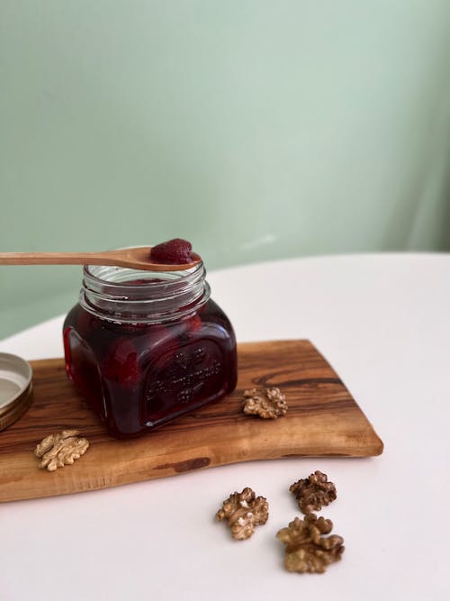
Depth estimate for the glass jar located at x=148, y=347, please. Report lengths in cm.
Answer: Maybe 48.1 centimetres.
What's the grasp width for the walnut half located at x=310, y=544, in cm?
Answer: About 3.0 centimetres, judging by the image.
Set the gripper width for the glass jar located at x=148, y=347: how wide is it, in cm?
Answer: Best guess: 10.2 centimetres.
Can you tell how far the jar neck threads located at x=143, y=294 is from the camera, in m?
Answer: That's 0.494 metres.
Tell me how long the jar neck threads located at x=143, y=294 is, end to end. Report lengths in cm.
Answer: around 7.7 centimetres
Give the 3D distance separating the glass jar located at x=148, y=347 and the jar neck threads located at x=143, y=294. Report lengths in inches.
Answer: Straight line: 1.3 inches.
